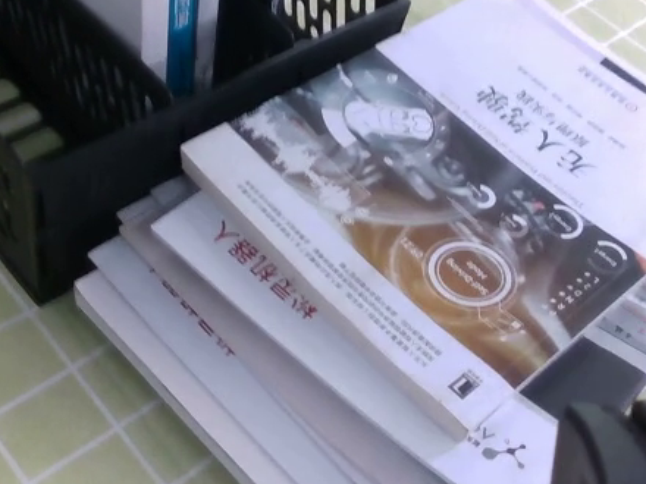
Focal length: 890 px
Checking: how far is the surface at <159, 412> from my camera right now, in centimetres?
About 44.1cm from the camera.

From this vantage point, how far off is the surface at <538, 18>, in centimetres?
About 53.0cm from the camera.

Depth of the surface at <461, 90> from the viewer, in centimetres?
Its depth is about 48.1cm.

